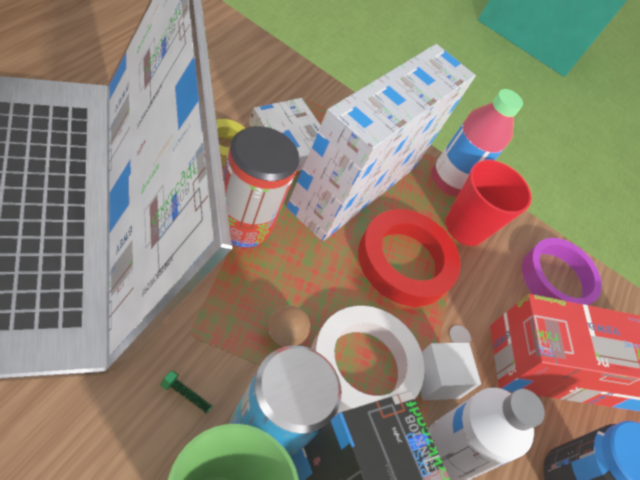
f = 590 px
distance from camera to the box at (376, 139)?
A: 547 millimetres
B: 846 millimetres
A: 547 millimetres
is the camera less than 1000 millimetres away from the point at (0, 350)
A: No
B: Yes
B: Yes
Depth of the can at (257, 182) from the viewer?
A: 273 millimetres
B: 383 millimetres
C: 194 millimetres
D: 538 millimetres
D: 538 millimetres
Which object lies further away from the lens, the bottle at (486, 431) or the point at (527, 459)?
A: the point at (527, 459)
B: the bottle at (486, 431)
A: the point at (527, 459)
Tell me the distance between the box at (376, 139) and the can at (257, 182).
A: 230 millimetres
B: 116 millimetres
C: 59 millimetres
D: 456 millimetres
B: 116 millimetres
